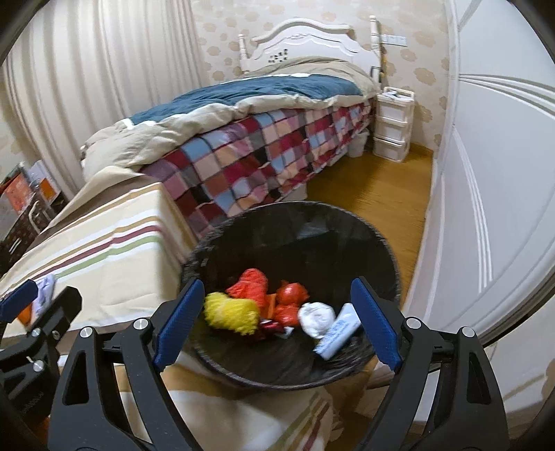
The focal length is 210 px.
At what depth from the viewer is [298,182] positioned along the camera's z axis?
894mm

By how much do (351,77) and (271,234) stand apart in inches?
55.84

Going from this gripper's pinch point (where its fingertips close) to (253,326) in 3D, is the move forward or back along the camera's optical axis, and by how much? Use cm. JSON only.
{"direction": "forward", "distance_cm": 12.3}

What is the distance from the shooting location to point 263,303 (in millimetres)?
303

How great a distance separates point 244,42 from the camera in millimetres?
1813

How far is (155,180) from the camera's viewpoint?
323 millimetres

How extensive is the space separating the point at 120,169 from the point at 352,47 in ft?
6.501

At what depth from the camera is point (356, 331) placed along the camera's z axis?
0.252 metres

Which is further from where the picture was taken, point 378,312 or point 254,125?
point 254,125

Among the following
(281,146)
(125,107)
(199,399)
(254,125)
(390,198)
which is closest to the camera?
(199,399)

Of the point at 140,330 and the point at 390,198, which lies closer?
the point at 140,330

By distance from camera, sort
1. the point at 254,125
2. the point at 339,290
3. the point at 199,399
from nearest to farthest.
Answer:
the point at 199,399, the point at 339,290, the point at 254,125

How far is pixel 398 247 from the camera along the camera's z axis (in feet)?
3.013

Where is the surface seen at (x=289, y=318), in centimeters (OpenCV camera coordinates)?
(1.7, 14.3, 30.0)

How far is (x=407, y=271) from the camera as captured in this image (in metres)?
0.811

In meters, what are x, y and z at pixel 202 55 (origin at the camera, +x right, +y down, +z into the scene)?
(-0.877, -1.956, 1.791)

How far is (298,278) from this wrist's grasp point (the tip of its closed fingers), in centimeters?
22.4

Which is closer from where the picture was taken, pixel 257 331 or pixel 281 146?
pixel 257 331

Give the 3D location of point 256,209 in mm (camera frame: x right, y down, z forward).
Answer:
(-34, -23, 339)

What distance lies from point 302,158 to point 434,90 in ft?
4.863

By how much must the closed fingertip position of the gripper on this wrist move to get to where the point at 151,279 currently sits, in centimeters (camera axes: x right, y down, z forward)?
(-11.8, 1.4, 3.7)

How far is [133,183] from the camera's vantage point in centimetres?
31.0

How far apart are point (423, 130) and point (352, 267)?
6.146 feet

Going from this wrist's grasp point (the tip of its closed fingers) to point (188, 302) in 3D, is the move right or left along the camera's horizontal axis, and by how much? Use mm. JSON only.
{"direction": "left", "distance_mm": 44}

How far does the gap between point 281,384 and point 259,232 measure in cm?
23.3

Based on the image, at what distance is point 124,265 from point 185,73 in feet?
7.984

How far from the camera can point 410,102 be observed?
118.1cm
